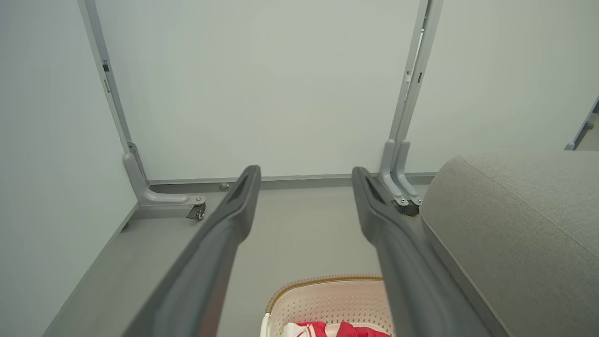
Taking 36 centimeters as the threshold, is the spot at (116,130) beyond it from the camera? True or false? true
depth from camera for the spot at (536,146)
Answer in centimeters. 102.7 centimeters
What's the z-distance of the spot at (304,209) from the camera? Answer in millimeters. 876 millimeters
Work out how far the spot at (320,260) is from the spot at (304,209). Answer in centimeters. 22.8 centimeters
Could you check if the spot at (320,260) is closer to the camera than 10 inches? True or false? false
